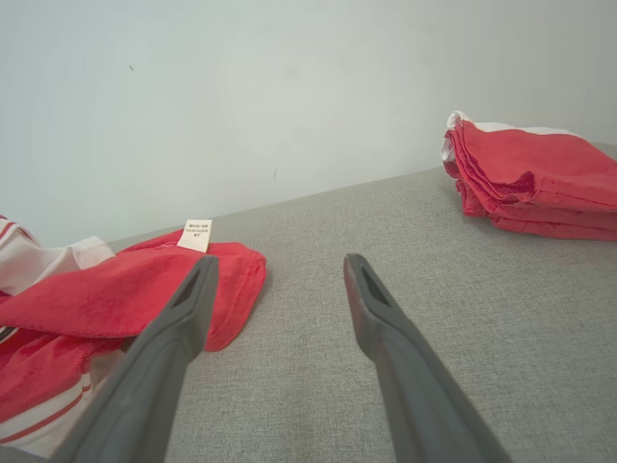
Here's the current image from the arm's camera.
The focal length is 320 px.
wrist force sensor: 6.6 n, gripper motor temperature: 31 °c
Quick one: depth of the garment seen at (72, 303) (cm)? Digits only.
=> 19.8
Where along the depth axis is the surface at (572, 40), counting from the camera (cm)? Digits only.
=> 50.2
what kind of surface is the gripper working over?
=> it's a flat grey surface that looks covered in woven fabric, with a pale wall behind it.
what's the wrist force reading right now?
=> 6.6 n
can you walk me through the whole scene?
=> two grey gripper fingers reach in from the bottom over a flat grey surface. a rumpled red and white cloth item with a small white tag lies on the left, and a folded stack of red cloth with white edging sits at the upper right. a plain pale wall fills the background.
Can you tell how much farther the camera is from the surface at (321, 89) than from the surface at (447, 175) (cm)? Digits only.
=> 13.9
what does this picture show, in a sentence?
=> a gripper's view of red and white fabric items, one rumpled and one neatly folded, on a grey surface by a pale wall.
